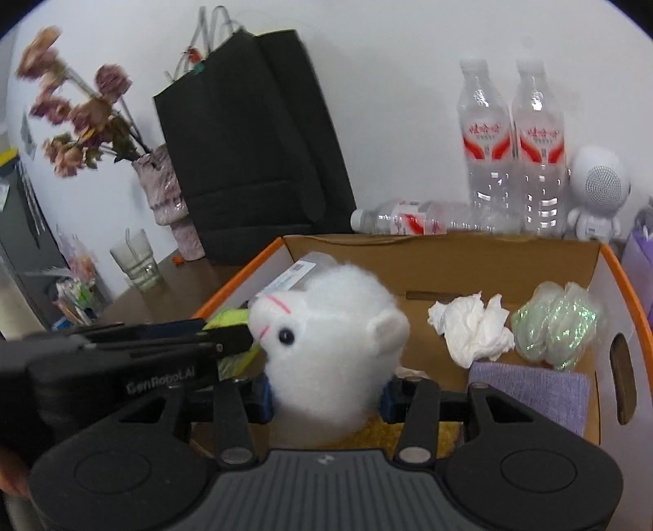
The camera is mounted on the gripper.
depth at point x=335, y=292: 0.098 m.
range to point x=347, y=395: 0.097 m.
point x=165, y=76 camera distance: 0.432 m.
